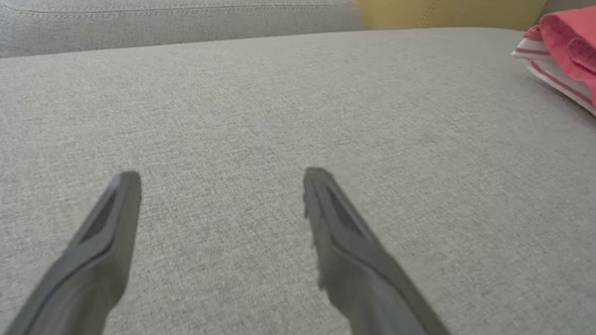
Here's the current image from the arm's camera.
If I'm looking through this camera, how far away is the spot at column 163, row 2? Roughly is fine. 49 cm
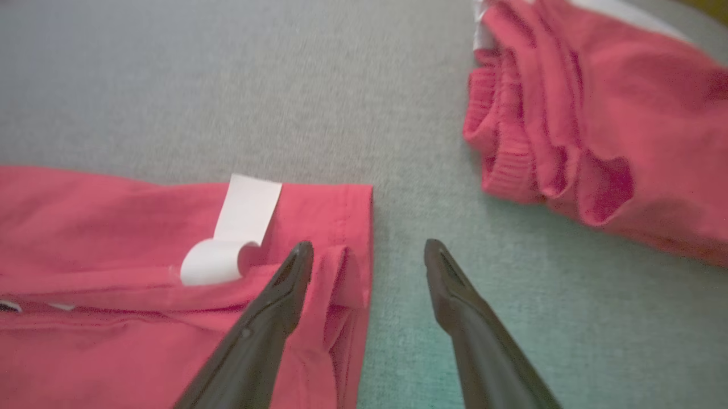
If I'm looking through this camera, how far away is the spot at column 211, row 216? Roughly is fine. 14 cm
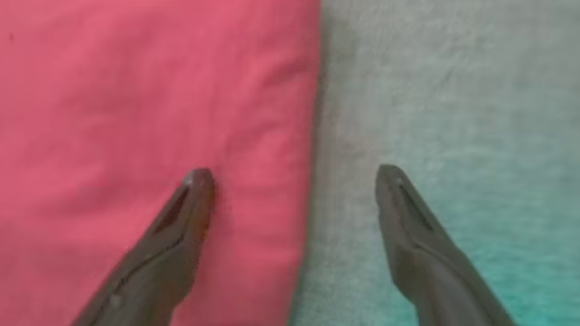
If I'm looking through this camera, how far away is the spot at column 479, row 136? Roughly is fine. 10 cm
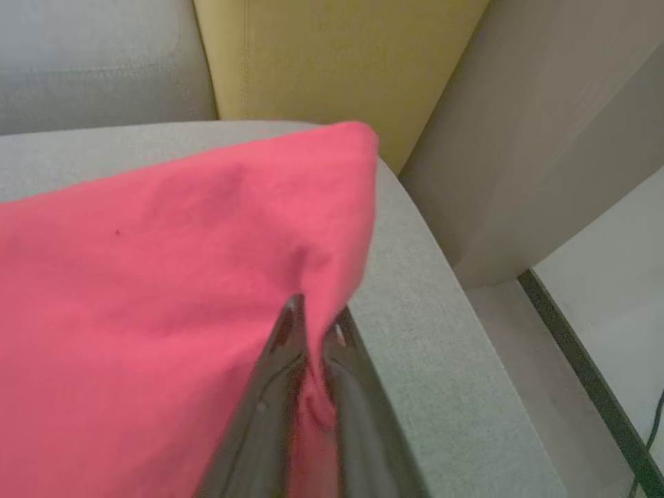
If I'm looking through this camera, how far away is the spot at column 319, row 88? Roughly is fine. 41 cm
